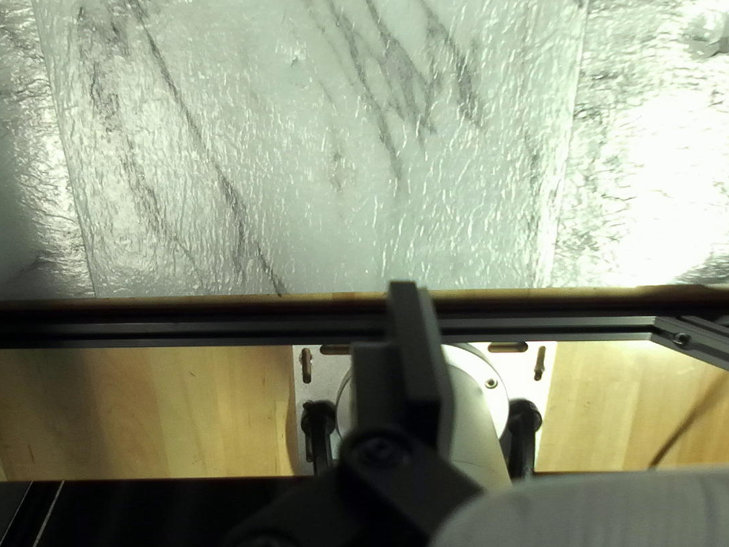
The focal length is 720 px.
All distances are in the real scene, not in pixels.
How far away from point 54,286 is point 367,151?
22.7cm

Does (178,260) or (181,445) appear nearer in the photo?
(178,260)

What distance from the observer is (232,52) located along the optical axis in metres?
0.425

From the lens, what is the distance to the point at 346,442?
0.355 feet

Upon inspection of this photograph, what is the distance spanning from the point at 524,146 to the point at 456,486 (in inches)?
15.00

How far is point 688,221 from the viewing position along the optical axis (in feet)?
1.584

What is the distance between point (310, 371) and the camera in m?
0.525

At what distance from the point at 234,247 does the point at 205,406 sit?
13.7 cm

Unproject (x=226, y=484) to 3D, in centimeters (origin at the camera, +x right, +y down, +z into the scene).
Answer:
(-18.7, 28.7, 98.2)

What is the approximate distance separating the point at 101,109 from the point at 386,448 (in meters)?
0.385

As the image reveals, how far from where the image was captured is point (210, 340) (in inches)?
19.40

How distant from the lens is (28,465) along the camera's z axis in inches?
22.26

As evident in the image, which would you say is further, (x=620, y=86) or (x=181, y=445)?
(x=181, y=445)

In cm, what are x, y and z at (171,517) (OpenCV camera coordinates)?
(-24.8, 31.3, 92.4)

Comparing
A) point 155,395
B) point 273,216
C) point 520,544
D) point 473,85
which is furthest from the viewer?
point 155,395

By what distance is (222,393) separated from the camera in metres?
0.538

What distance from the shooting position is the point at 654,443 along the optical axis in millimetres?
575

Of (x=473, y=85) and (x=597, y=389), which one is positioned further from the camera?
(x=597, y=389)

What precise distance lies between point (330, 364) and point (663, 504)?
0.451 meters

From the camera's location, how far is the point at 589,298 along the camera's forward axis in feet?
1.665

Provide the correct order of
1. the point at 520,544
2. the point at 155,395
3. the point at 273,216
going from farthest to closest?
the point at 155,395 > the point at 273,216 > the point at 520,544

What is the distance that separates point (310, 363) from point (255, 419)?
7.0 cm

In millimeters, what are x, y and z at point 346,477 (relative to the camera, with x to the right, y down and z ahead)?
(-3, 29, 105)
